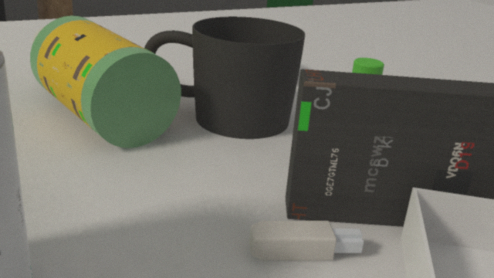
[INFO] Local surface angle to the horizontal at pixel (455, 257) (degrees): 0°
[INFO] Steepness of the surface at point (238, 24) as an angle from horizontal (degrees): 88°
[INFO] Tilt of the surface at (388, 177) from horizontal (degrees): 90°
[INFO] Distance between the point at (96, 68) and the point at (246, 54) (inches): 4 inches
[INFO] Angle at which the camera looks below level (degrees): 25°
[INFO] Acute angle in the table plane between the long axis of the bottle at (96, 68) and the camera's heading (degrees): 41°
